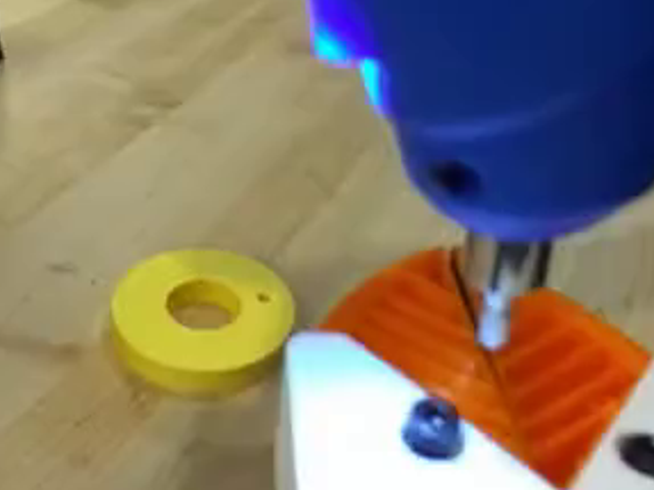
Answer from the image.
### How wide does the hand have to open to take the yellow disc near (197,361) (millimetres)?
85 millimetres wide.

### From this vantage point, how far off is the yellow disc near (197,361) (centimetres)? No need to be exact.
Estimated at 37 centimetres.

